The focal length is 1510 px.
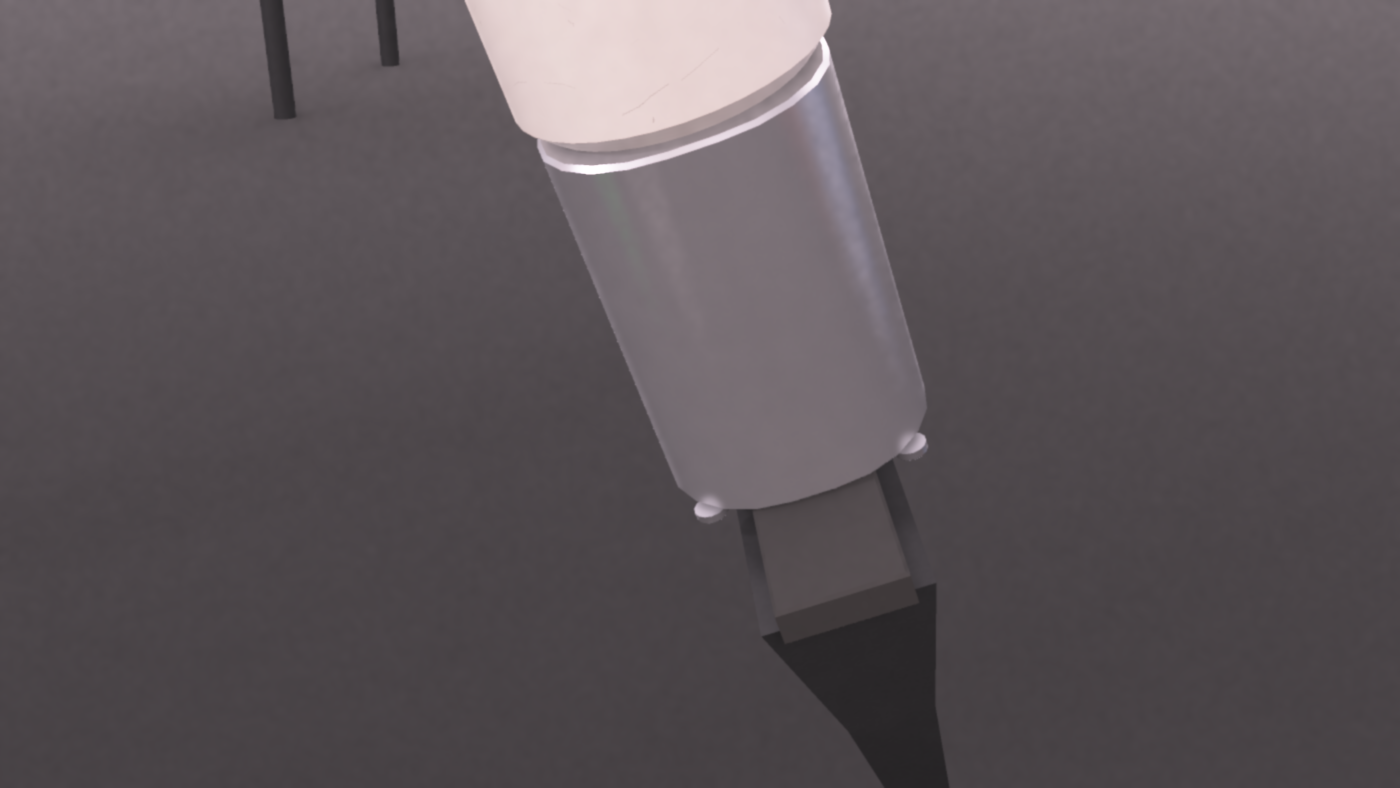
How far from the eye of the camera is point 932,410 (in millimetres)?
1004

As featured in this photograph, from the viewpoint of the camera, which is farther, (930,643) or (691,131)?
(930,643)

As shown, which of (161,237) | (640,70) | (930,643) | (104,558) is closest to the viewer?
(640,70)

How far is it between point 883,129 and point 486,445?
975mm

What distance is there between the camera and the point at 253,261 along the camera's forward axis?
1.346m

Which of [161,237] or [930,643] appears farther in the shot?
[161,237]

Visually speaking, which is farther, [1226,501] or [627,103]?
[1226,501]

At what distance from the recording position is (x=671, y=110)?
182 millimetres

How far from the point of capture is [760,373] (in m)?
0.203

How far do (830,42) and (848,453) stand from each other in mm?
2264

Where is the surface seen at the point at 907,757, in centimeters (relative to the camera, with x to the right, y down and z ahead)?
(3.4, 6.0, 24.9)

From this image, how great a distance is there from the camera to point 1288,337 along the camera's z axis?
1.120 m

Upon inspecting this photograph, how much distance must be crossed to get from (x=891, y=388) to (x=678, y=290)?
36mm

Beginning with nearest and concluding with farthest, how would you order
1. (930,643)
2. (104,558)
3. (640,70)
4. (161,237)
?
(640,70) < (930,643) < (104,558) < (161,237)

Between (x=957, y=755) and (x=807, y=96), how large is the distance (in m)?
0.511

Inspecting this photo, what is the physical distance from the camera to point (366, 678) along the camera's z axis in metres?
0.715

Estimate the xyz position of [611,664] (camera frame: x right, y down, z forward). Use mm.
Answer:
(-42, 130, 722)

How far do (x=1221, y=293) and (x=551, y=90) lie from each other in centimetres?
112.3

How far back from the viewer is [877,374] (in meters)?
0.209

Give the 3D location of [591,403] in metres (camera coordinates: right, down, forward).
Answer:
(-0.074, 0.006, 1.025)

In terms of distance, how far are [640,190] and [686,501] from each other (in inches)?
27.62

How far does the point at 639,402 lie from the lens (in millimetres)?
1025

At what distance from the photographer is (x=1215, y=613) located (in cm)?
75.6
